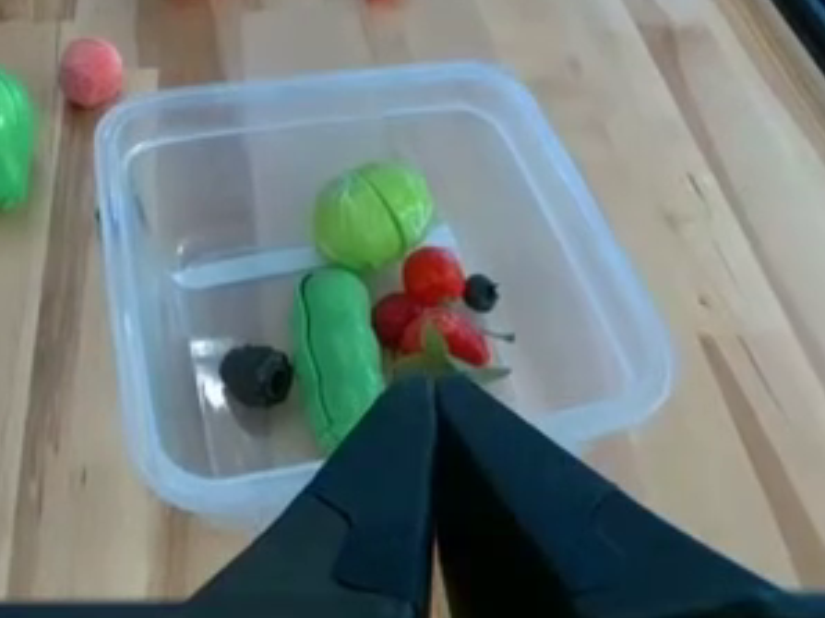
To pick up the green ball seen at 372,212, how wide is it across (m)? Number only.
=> 0.051
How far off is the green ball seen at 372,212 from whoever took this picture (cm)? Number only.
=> 35.8
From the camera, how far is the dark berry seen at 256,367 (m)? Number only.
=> 0.326
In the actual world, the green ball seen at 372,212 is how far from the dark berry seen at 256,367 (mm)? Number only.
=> 79
